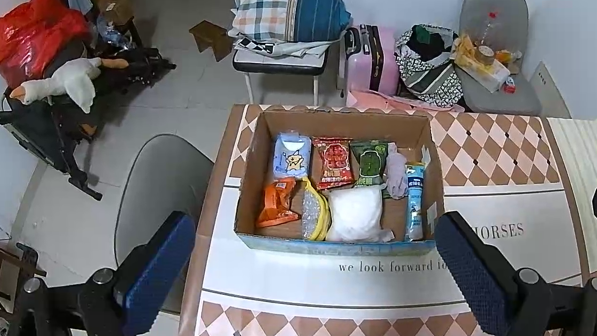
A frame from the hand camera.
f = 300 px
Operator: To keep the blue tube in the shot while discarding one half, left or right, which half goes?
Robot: Left.
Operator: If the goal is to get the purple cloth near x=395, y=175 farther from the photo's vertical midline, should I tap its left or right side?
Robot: Left.
